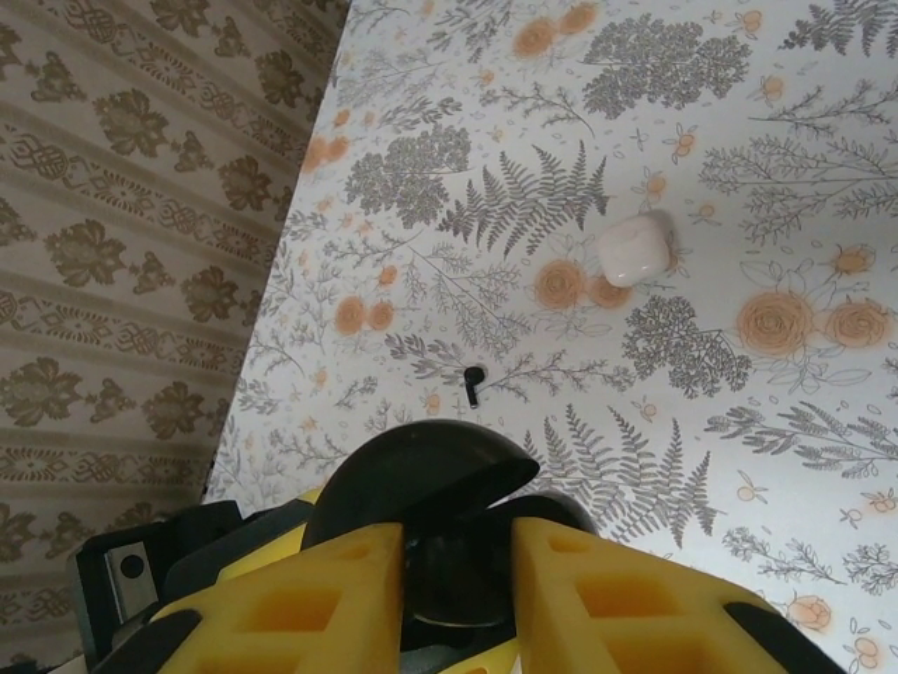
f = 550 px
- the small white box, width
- Approx. 4.5 cm
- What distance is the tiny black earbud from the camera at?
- Approx. 43.6 cm
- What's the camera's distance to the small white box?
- Approx. 37.2 cm
